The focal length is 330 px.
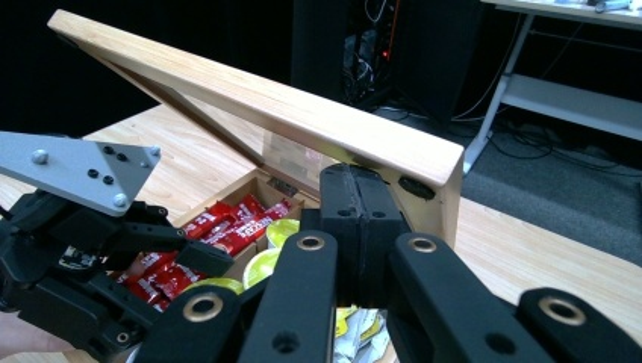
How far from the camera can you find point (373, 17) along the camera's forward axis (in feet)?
5.52

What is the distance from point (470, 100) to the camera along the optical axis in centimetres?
185.9

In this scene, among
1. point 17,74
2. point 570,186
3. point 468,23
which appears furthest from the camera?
point 570,186

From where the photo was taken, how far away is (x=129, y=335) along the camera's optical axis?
0.17 meters

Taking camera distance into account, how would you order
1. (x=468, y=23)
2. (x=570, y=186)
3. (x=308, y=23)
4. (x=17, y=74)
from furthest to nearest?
(x=570, y=186), (x=468, y=23), (x=308, y=23), (x=17, y=74)

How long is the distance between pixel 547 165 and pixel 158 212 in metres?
1.86

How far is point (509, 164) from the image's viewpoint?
162.7cm

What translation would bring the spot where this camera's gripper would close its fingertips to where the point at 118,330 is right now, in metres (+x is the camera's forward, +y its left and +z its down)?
(0.058, 0.114, 0.072)

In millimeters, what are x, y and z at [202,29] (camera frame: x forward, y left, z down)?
(1299, 469, -603)

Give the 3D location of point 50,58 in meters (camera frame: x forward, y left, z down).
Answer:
(0.949, 0.783, -0.358)

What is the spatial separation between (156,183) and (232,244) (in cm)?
24.4

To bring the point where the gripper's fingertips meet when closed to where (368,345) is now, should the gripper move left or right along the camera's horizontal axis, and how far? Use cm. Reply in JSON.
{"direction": "right", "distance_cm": 2.6}

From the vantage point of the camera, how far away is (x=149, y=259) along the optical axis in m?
0.28

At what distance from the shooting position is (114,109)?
1.13 meters

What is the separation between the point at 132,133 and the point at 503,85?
5.107 ft

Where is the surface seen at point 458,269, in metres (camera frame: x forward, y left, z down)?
(0.062, -0.026, 0.017)

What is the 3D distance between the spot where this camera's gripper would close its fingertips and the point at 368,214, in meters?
0.03

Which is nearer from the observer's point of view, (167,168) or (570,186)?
(167,168)

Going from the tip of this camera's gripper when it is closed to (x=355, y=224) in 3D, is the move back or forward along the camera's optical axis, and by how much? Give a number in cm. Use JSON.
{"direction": "back", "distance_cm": 3.3}

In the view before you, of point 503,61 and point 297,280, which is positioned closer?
point 297,280

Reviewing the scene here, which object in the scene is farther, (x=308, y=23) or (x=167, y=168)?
(x=308, y=23)

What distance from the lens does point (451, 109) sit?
63.80 inches

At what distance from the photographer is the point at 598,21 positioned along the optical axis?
41.50 inches

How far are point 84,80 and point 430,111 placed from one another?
5.018ft

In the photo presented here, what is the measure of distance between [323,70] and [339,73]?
0.12 m

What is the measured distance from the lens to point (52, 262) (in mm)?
165

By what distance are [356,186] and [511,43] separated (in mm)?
1875
